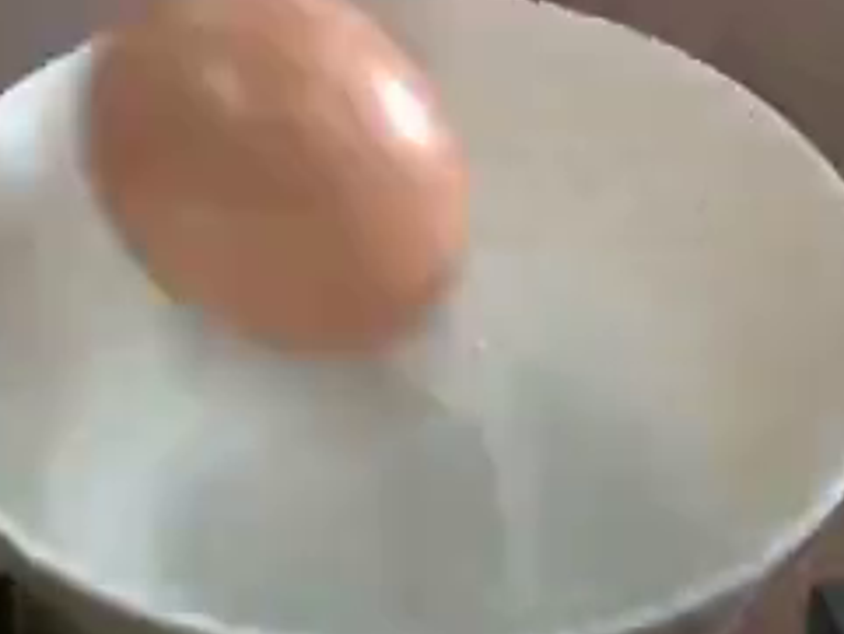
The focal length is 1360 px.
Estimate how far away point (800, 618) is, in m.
0.179
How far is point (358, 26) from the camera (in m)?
0.179
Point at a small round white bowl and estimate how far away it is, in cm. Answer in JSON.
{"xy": [488, 614], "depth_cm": 16.9}
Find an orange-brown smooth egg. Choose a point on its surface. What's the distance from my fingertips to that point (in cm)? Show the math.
Where the fingertips would meet: pixel (417, 597), depth ≈ 15.6 cm
Orange-brown smooth egg: pixel (271, 155), depth ≈ 16.9 cm
Ahead = object depth − fingertip depth = 16.9 − 15.6 = 1.3 cm
Right of the fingertips ≈ -1.9 cm
Down from the fingertips ≈ -5.1 cm
Distance = √(ahead² + right² + down²) = √(1.3² + (-1.9)² + (-5.1)²) = 5.6 cm
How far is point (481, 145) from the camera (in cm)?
19.8
